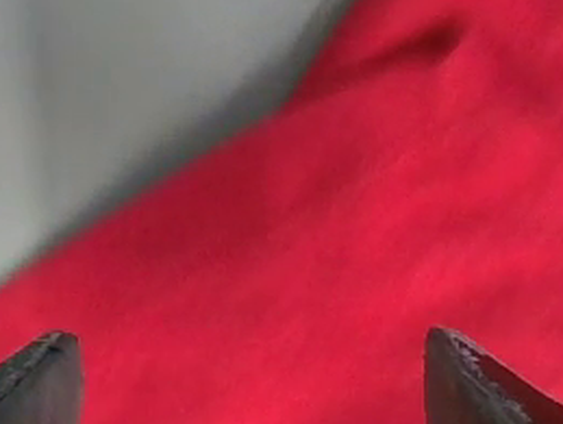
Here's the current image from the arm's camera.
Q1. Please tell me the depth of the spot at (435, 120) as seen from the camera. (Unit: m)
A1. About 0.182 m

Q2. From the camera, how far is the spot at (179, 7)? (Unit: m)
A2. About 0.170 m

Q3. I'd like the distance from the camera to the spot at (270, 214). (Unit: m)
A3. About 0.184 m

Q4. Depth of the spot at (281, 381) from the viewer? (Unit: m)
A4. About 0.193 m

